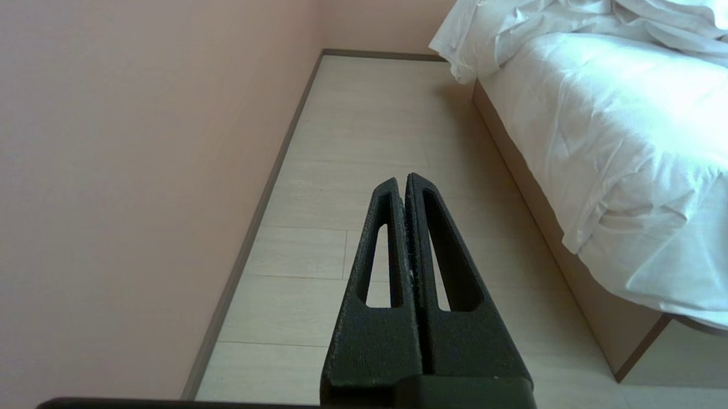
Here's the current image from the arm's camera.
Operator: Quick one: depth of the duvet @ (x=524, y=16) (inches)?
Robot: about 37.1 inches
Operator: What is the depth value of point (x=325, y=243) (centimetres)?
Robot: about 110.6 centimetres
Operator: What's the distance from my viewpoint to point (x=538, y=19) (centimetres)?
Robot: about 92.6 centimetres
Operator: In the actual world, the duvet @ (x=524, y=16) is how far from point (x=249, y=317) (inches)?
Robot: about 38.4 inches
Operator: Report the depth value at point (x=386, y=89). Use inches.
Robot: about 82.2 inches
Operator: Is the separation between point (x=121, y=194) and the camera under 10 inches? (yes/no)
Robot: no
